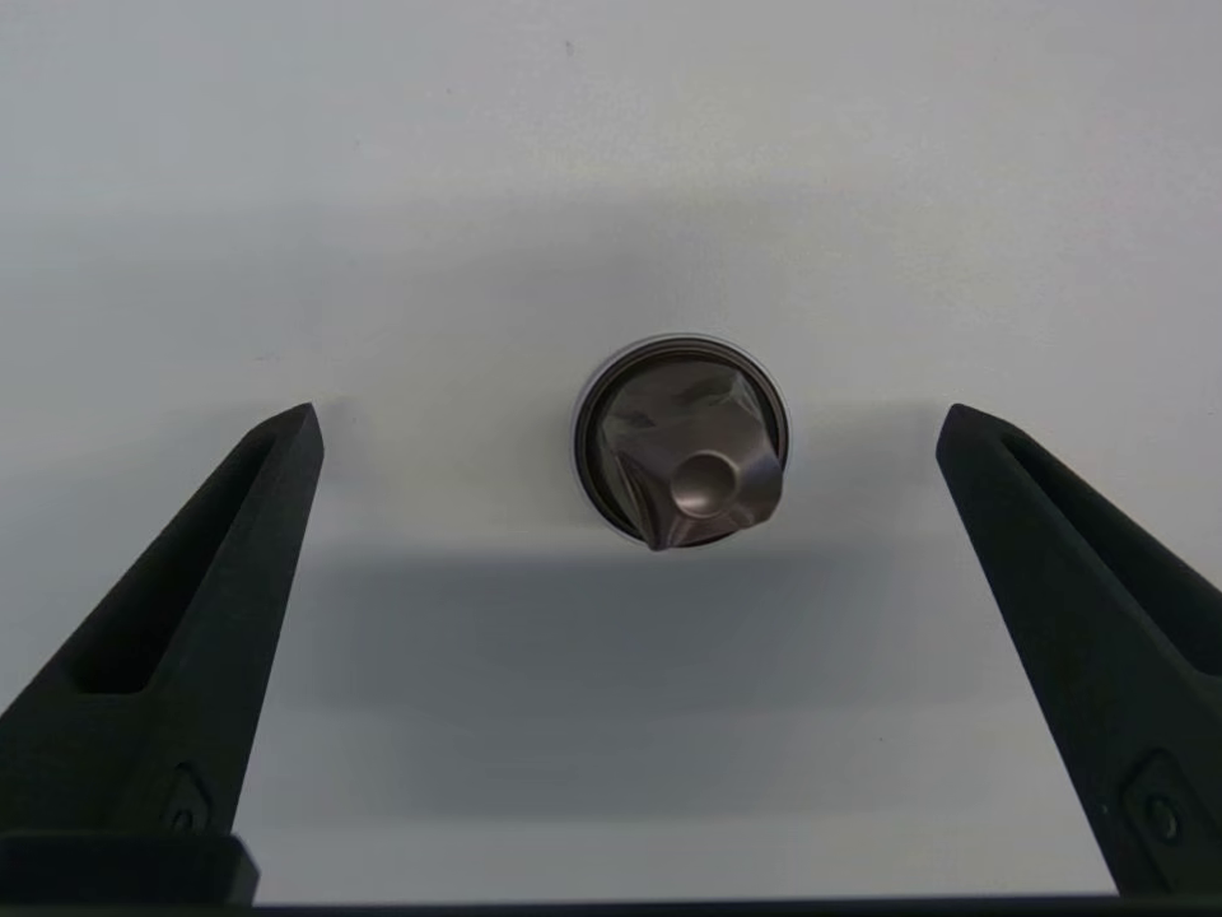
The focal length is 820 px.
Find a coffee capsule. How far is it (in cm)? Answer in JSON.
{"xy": [681, 445], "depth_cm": 10.9}
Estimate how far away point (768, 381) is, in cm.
13.5
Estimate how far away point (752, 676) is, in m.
0.15
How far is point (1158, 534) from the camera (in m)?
0.14
